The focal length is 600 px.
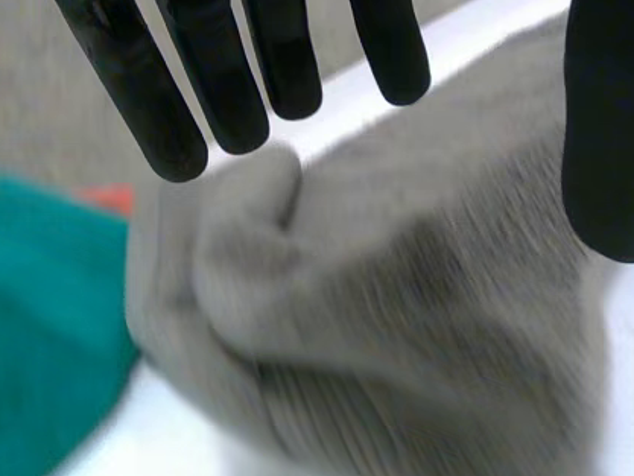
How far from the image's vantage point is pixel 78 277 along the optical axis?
1.097 ft

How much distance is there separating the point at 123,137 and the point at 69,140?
58 mm

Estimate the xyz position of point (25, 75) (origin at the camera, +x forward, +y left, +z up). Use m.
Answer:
(0.657, 0.313, 0.176)

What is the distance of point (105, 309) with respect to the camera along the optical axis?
332mm

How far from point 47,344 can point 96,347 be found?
0.02 metres

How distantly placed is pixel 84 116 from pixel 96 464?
1.642ft

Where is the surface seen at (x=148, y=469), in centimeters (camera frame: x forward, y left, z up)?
(26.4, 7.2, -9.9)

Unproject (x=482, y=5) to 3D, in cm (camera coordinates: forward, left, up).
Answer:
(73.6, -21.2, 29.8)

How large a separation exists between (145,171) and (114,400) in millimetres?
461

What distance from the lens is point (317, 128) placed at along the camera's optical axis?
0.58 meters

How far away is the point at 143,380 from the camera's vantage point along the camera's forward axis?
320mm

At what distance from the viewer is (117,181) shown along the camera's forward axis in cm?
72.2

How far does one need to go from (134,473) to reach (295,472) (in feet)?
0.26

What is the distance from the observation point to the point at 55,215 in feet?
1.19

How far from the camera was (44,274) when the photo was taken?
326mm

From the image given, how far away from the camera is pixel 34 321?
307mm

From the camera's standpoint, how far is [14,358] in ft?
0.96

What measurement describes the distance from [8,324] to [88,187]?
44.3 centimetres
